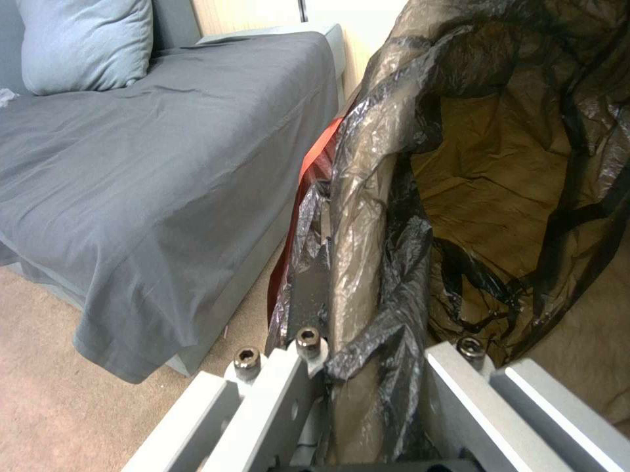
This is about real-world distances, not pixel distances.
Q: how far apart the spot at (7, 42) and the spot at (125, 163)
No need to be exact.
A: Just about 42 inches.
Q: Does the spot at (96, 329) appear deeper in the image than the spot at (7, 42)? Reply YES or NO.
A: NO.
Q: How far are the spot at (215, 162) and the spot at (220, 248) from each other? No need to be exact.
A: Approximately 4 inches.
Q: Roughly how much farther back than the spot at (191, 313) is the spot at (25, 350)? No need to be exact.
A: Approximately 9 inches.
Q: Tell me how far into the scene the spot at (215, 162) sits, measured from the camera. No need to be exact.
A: Its depth is about 20 inches.
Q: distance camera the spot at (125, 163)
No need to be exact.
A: It's 21 inches away.
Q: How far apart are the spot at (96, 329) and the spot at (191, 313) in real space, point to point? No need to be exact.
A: 5 inches
